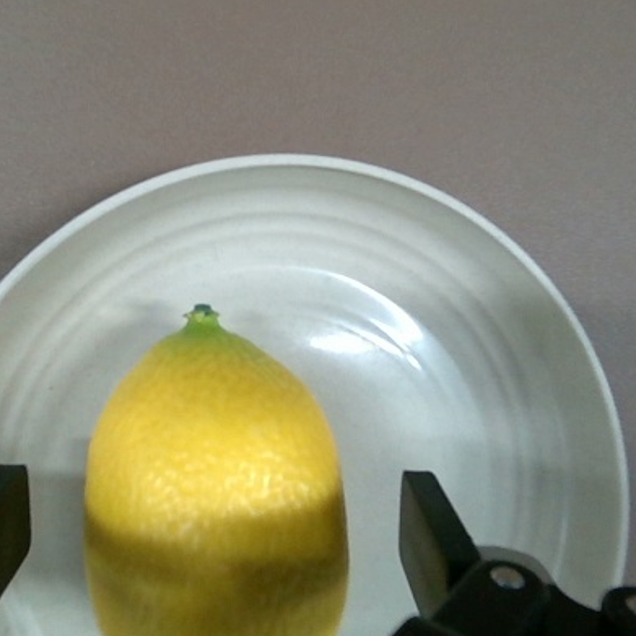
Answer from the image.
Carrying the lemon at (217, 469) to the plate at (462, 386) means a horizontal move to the right in the frame.
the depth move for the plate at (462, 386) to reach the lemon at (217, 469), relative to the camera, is closer
